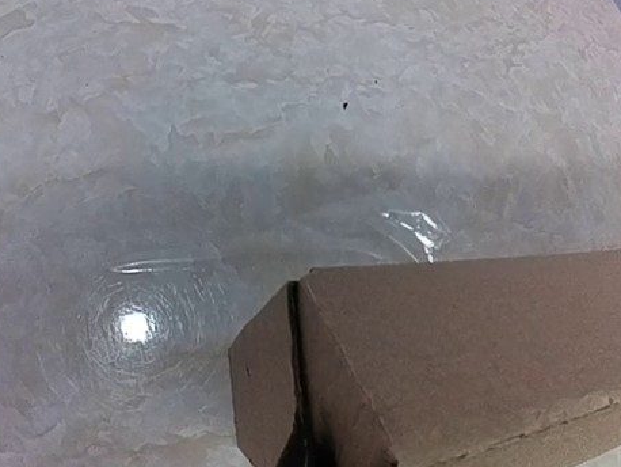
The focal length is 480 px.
Input: What distance is the spot at (278,269) from the camera at?
Output: 29.8 centimeters
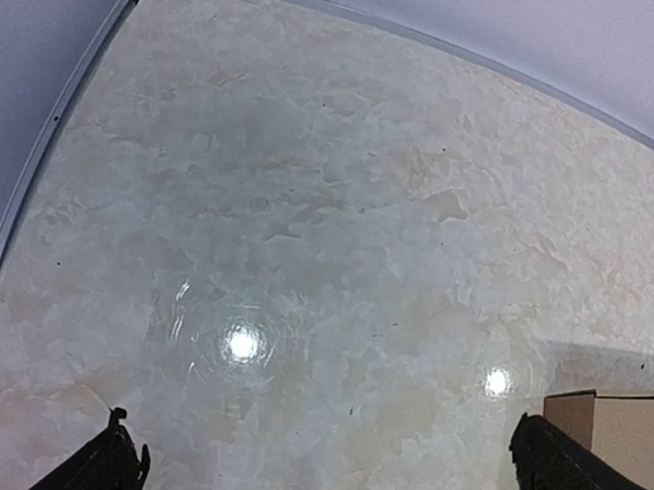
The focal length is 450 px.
Input: What distance is the spot at (526,142) from the camera at?
Output: 43.4 centimeters
